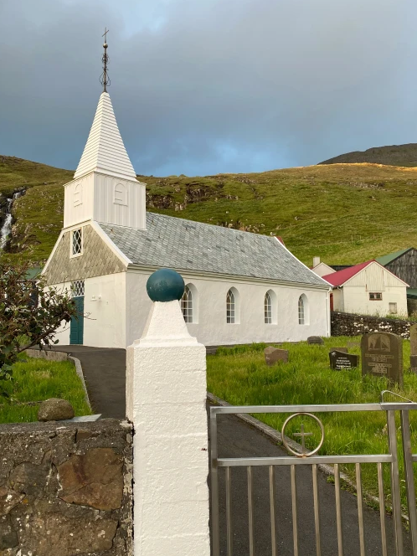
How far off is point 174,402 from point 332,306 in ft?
124

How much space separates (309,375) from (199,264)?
12.8 metres

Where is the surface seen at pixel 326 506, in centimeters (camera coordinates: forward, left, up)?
(483, -130, -253)

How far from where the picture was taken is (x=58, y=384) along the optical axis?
9371 mm

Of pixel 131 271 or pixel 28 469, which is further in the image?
pixel 131 271

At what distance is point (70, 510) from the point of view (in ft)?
8.57

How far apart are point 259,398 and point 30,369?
6.21 metres

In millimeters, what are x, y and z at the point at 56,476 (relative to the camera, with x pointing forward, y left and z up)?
(2628, 909, -1190)

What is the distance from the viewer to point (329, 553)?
396 cm

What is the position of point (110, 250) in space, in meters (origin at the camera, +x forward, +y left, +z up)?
(20.07, 4.45, 1.24)

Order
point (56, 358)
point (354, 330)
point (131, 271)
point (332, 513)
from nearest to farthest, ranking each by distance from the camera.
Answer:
point (332, 513)
point (56, 358)
point (131, 271)
point (354, 330)

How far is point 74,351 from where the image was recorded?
57.8 ft

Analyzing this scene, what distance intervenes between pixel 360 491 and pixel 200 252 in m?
21.8

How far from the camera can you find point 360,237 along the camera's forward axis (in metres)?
66.8

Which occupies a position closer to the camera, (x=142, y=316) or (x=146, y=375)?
(x=146, y=375)

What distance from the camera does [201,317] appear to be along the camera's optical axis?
21.6 metres

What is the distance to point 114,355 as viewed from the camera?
16215mm

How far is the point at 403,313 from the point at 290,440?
34022 millimetres

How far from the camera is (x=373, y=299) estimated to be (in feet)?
120

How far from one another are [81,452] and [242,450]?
428cm

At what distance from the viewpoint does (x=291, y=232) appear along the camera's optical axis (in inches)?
2928

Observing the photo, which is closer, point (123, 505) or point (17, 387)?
point (123, 505)

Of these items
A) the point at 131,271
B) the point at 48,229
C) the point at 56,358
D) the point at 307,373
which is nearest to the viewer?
the point at 307,373
